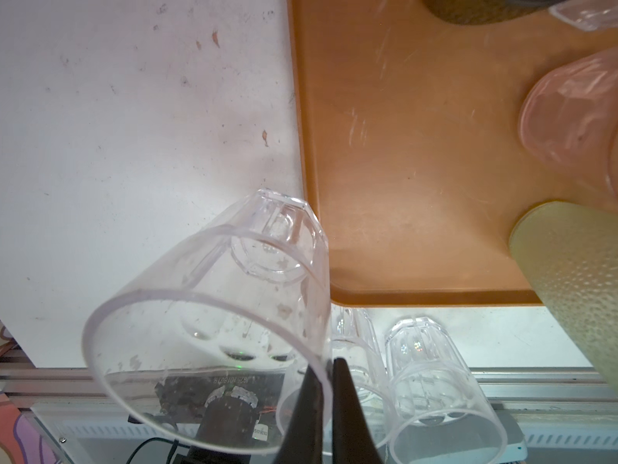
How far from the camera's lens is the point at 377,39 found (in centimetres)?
15.8

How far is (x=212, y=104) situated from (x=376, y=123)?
0.117 meters

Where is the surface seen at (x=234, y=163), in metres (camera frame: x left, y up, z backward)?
(0.057, 0.050, -0.205)

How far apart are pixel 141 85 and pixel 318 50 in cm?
12.7

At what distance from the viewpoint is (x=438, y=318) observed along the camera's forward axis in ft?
0.821

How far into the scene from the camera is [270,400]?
0.116 metres

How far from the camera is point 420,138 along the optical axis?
0.586ft

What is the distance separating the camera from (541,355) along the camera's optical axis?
0.845ft

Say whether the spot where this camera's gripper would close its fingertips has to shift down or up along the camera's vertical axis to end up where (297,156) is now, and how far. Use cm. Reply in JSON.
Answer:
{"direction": "up", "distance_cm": 10.3}

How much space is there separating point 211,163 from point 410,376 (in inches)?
8.73

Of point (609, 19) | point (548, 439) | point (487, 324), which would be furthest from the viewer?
point (548, 439)

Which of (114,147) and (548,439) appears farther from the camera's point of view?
(548,439)

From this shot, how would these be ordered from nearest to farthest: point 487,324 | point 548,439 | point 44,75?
point 44,75, point 487,324, point 548,439

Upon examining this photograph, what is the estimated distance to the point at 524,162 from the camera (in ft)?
0.584

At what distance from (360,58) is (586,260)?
0.569 feet

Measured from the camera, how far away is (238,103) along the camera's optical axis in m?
0.187

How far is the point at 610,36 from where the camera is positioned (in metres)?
0.143

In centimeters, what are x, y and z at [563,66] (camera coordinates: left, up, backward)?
(-16.0, 9.7, -15.2)

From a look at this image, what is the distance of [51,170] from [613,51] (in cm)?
40.6

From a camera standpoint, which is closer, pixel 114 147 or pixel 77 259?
pixel 114 147

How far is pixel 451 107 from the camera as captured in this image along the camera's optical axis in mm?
168

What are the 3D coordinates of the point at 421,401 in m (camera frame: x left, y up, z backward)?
(-0.082, -0.114, -0.184)

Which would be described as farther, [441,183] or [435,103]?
[441,183]

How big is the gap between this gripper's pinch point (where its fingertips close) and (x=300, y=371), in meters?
0.023

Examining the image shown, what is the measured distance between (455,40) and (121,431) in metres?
0.551

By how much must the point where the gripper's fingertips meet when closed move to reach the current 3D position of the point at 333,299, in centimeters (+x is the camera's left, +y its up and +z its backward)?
(-1.9, -0.8, -14.4)

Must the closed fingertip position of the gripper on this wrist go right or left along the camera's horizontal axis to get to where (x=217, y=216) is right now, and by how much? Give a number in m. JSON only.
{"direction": "left", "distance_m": 0.081}
